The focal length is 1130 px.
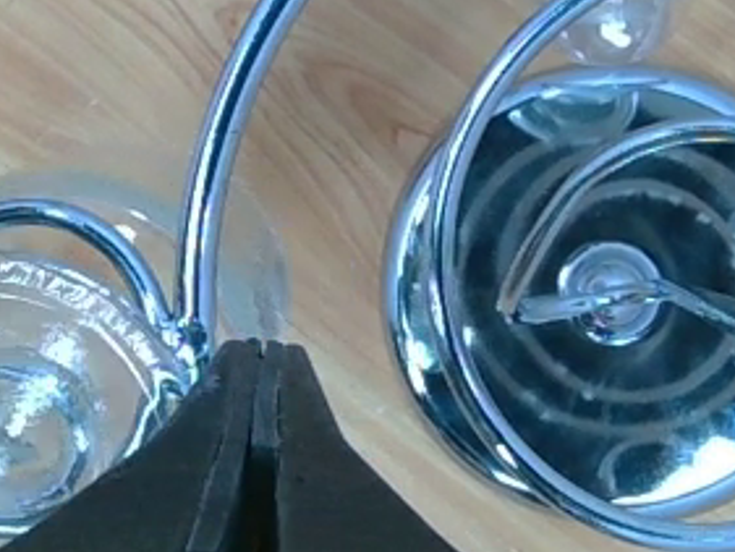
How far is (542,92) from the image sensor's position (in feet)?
1.18

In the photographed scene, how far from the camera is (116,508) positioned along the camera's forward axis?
89mm

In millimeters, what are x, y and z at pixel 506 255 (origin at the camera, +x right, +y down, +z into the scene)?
(44, -7, 366)

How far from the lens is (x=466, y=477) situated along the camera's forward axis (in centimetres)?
38.0

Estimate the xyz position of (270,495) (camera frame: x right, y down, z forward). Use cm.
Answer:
(-0.8, 1.9, 9.7)

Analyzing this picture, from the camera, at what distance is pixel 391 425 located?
384mm

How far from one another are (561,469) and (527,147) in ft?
0.34

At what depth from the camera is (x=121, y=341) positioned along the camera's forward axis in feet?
0.47

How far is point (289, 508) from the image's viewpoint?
9.0 centimetres

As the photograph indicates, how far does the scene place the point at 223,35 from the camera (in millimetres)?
395

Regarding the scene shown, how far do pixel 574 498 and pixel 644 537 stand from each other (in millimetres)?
24

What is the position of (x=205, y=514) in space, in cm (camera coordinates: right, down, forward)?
(-1.3, 1.9, 8.9)

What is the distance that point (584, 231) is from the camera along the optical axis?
0.36m

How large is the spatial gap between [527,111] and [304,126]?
0.257 ft

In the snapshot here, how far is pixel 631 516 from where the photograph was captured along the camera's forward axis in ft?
1.17
